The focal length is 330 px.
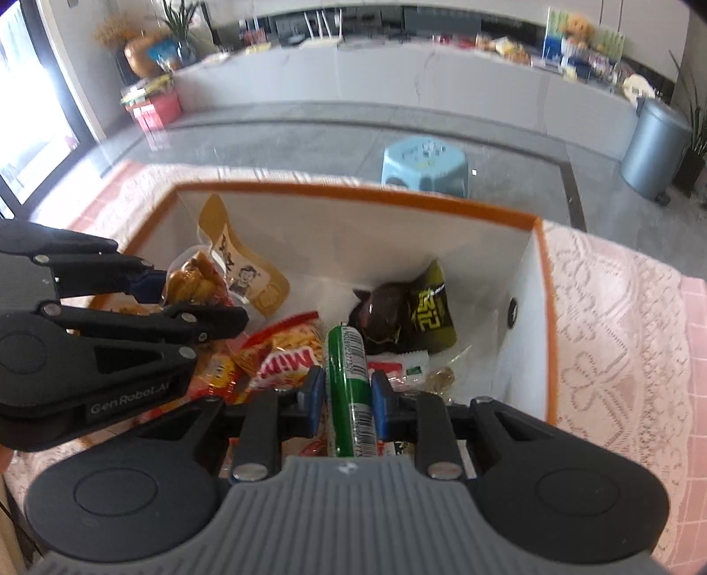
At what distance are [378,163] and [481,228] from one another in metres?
0.977

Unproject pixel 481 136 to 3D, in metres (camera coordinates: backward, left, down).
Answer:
(-1.138, -0.522, -0.645)

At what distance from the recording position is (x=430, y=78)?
3.773 feet

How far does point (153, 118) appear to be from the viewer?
5.031ft

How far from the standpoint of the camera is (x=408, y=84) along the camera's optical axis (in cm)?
120.8

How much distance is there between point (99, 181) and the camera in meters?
1.418

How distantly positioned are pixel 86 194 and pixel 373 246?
1.978m

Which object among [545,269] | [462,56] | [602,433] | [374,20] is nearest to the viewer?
[545,269]

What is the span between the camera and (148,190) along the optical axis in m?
0.444

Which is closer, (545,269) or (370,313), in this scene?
(545,269)

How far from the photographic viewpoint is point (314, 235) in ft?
0.830

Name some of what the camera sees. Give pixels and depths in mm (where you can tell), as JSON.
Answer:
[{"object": "green tube", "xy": [351, 385], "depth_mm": 126}, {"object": "orange-rimmed white box", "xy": [353, 194], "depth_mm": 210}, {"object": "lace cloth", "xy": [609, 335]}, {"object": "dark pack", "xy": [424, 310], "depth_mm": 232}, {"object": "red pack", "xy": [286, 358], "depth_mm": 206}]

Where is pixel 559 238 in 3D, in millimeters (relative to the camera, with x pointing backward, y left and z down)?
(-312, -231, -67)

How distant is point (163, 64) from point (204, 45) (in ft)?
0.946

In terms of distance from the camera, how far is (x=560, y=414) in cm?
21.6

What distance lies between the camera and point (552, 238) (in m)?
0.312

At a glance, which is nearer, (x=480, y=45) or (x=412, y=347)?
(x=412, y=347)

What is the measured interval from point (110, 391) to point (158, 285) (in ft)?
0.340
